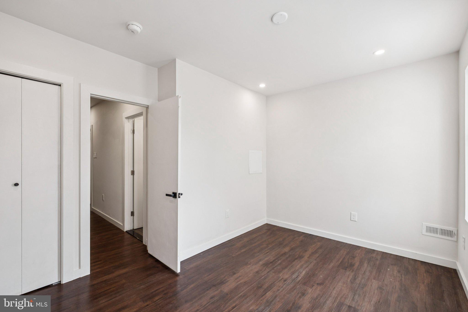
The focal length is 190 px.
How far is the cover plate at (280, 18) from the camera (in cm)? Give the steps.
Edge pixels: (271, 18), (287, 18)
True span ~ 14.1 cm
Span in the image = 287 - 271 = 16 px
Depth = focal length * true span / span in the image = 190 * 14.1 / 16 = 167.4 cm
